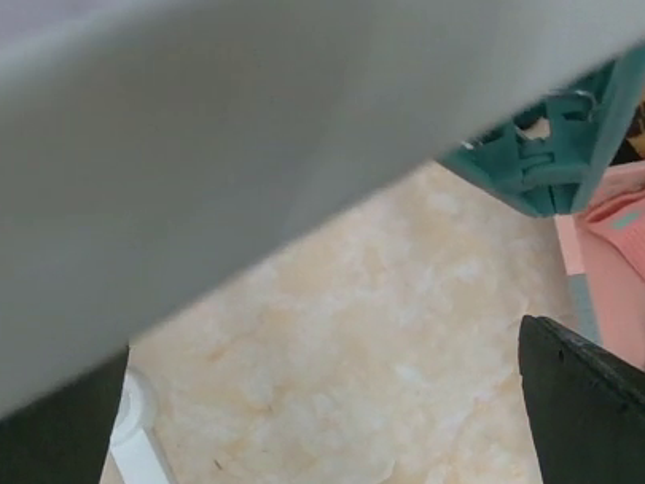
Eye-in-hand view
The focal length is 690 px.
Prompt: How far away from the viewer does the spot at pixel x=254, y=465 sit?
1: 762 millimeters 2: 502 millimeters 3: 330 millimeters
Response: 2: 502 millimeters

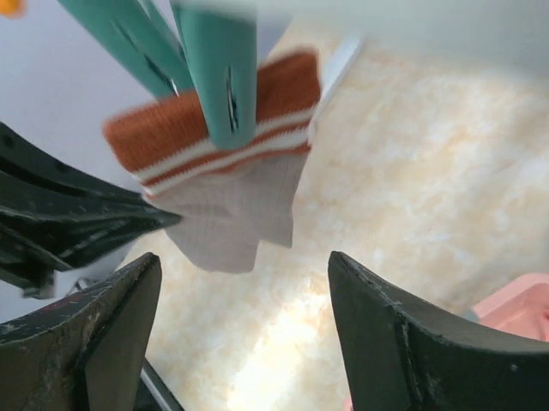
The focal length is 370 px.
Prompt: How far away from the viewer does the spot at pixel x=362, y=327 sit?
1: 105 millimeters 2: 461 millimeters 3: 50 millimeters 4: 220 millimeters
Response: 1: 105 millimeters

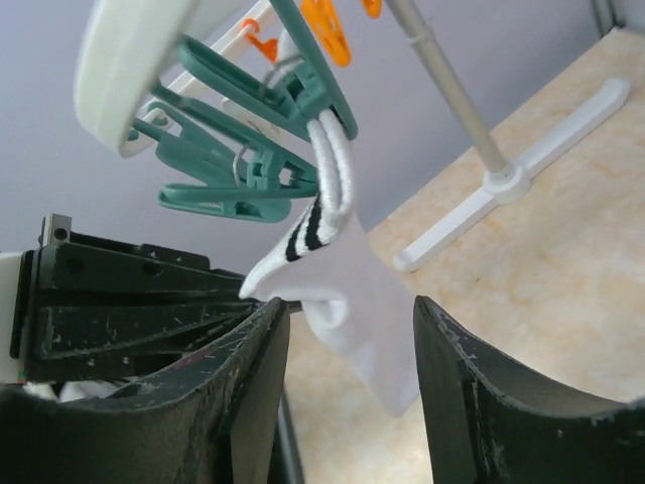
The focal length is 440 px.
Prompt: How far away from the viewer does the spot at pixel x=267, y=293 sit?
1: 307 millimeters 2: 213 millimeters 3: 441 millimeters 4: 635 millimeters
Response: 2: 213 millimeters

